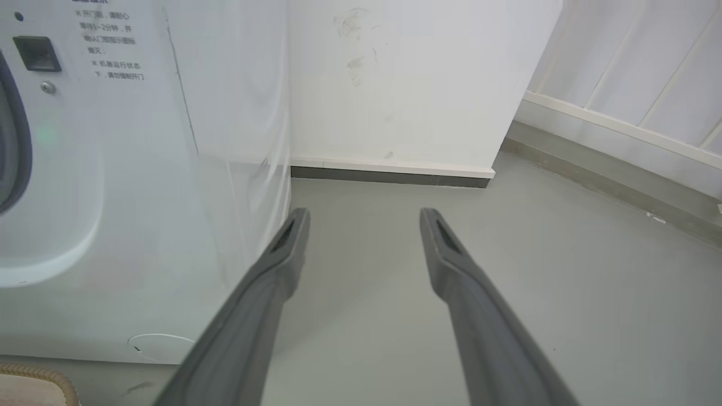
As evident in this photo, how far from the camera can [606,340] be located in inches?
22.45

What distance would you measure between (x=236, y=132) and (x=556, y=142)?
1.431 metres

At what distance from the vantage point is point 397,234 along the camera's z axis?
2.536 feet

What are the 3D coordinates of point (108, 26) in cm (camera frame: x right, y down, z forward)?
(-14.4, -9.9, 15.1)

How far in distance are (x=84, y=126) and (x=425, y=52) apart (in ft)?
2.432

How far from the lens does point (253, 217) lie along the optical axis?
394 millimetres

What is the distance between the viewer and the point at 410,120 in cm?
84.9

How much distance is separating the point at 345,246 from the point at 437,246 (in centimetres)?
64.6

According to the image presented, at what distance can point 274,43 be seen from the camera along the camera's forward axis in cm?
48.6

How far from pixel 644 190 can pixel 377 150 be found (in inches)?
39.09

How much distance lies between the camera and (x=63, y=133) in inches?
8.20

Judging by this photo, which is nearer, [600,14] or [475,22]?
[475,22]

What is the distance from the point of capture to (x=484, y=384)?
6.1 centimetres

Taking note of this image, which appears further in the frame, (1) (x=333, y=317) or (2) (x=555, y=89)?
(2) (x=555, y=89)

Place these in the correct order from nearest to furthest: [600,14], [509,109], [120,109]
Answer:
[120,109] → [509,109] → [600,14]

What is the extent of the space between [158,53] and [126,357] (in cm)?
48.1

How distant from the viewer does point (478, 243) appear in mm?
777

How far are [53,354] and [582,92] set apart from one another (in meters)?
1.764

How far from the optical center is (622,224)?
2.969 feet

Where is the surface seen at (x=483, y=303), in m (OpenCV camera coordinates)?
(0.032, 0.027, 0.072)

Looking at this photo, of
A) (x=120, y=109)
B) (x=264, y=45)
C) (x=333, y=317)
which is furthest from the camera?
(x=333, y=317)

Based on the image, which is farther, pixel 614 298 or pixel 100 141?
pixel 614 298

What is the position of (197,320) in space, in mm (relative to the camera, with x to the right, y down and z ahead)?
(-205, 153, 349)
